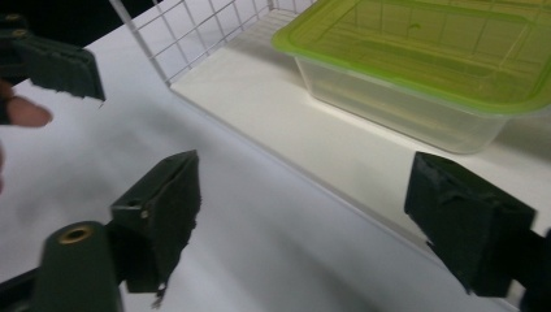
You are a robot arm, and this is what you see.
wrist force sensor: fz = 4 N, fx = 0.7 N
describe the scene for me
A clear plastic tub with a green lid sits on a white surface with a raised edge, next to a white wire grid. Dark gripper jaws reach in from the left and right over a plain pale surface. Part of a hand and another dark piece of hardware show at the left edge.

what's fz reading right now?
4 N

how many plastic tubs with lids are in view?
Just one.

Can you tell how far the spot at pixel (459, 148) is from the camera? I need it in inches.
Roughly 6.5 inches.

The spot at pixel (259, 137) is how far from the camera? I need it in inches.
Roughly 8.2 inches.

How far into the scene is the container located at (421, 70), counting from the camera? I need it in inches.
Roughly 8.4 inches.

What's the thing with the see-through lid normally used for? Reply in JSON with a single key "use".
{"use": "storing food or small items"}

